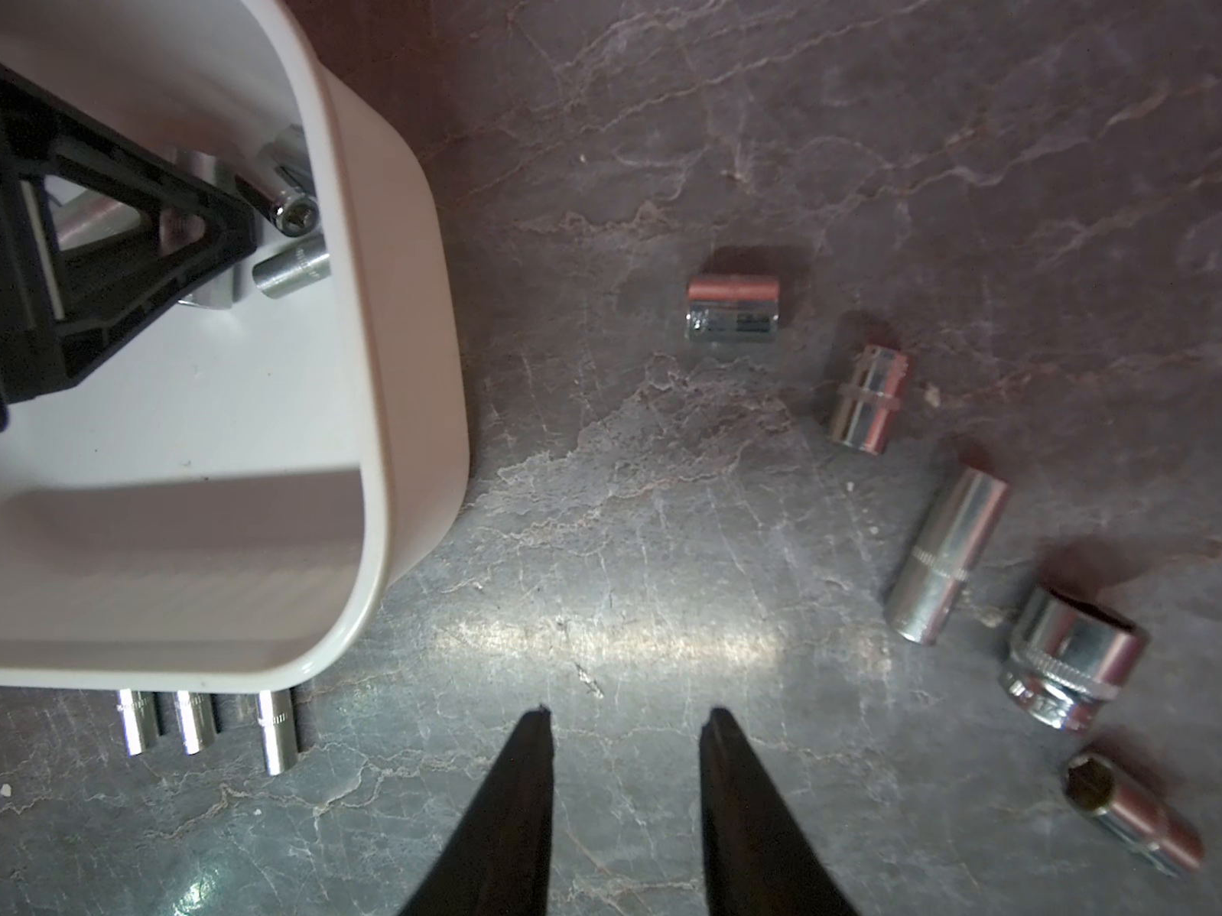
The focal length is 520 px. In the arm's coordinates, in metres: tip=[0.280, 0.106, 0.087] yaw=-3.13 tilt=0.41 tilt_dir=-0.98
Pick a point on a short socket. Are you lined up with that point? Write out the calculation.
Short socket: at (1079, 648)
Spot straight below the gripper: (676, 584)
Offset right in the picture ≈ 0.103 m
Offset up in the picture ≈ 0.001 m
Picture right, in the arm's axes = (cos(yaw), sin(yaw)) = (cos(-3.13), sin(-3.13)) = (-1.000, -0.012)
Picture up, in the arm's axes = (-sin(yaw), cos(yaw)) = (0.012, -1.000)
Move = offset right × picture right + offset up × picture up = 0.103 × (-1.000, -0.012) + 0.001 × (0.012, -1.000) = (-0.103, -0.002) m
New position = tip + move = (0.280, 0.106) + (-0.103, -0.002) = (0.177, 0.104) m
Length of the move = √((-0.103)² + (-0.002)²) = 0.103 m
Lined up (within 0.02 m)? 0.103 ≥ 0.02, so no
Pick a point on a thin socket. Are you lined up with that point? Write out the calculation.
Thin socket: at (957, 530)
Spot straight below the gripper: (676, 584)
Offset right in the picture ≈ 0.076 m
Offset up in the picture ≈ 0.025 m
Picture right, in the arm's axes = (cos(yaw), sin(yaw)) = (cos(-3.13), sin(-3.13)) = (-1.000, -0.012)
Picture up, in the arm's axes = (-sin(yaw), cos(yaw)) = (0.012, -1.000)
Move = offset right × picture right + offset up × picture up = 0.076 × (-1.000, -0.012) + 0.025 × (0.012, -1.000) = (-0.076, -0.026) m
New position = tip + move = (0.280, 0.106) + (-0.076, -0.026) = (0.204, 0.080) m
Length of the move = √((-0.076)² + (-0.026)²) = 0.080 m
Lined up (within 0.02 m)? 0.080 ≥ 0.02, so no
